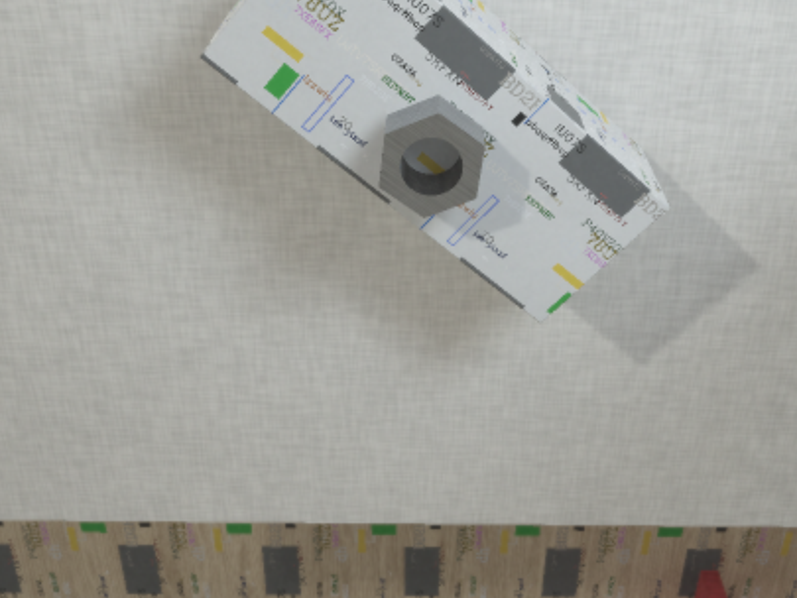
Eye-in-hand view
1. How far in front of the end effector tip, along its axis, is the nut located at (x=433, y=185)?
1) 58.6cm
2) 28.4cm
2) 28.4cm
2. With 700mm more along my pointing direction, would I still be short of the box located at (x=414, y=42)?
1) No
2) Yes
1) No
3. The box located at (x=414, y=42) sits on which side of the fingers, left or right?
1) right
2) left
2) left
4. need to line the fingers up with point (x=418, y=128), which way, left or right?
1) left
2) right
1) left
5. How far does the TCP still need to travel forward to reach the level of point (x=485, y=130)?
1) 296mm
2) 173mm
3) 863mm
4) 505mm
1) 296mm
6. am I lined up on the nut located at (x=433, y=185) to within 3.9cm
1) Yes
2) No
2) No
